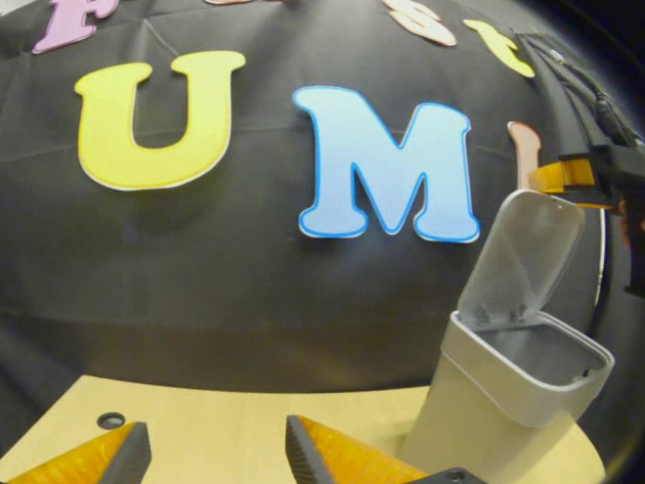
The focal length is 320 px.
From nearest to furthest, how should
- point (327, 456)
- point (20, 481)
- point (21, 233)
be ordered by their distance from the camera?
1. point (20, 481)
2. point (327, 456)
3. point (21, 233)

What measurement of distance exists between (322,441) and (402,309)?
0.515m

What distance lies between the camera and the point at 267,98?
20.39 inches

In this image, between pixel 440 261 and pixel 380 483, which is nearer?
pixel 380 483

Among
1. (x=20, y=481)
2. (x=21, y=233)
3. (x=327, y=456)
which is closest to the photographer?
(x=20, y=481)

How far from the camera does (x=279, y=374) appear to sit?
586 mm

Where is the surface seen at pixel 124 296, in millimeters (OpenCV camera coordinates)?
(-370, 112, 494)

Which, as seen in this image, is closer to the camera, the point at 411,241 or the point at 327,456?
the point at 327,456

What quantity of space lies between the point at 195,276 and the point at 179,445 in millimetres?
357

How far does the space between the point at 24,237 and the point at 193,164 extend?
40.5cm

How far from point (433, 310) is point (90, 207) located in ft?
2.339

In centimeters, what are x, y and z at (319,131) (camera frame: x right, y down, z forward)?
(0.7, -22.2, 53.1)

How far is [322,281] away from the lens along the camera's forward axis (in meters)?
0.567

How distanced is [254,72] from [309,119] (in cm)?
14.7

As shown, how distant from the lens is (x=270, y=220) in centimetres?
54.2

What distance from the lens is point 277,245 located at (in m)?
0.549

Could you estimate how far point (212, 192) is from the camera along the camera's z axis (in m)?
0.515

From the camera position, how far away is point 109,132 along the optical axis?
1.486 ft

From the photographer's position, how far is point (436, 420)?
351mm

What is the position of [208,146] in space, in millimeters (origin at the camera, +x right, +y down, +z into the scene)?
(-185, -197, 501)

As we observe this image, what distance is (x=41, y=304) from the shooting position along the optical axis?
1.471 ft

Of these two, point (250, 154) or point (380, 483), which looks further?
point (250, 154)

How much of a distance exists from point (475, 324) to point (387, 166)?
0.331m
